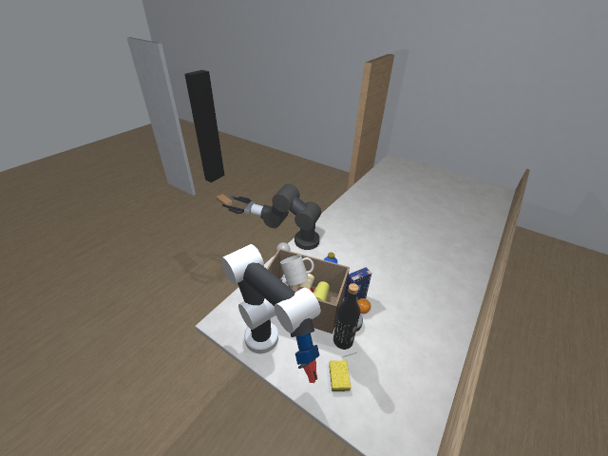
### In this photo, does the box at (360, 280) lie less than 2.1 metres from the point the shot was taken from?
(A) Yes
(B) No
A

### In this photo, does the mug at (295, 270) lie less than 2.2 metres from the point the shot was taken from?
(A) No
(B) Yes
B

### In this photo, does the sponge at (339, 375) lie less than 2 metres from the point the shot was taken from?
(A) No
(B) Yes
B

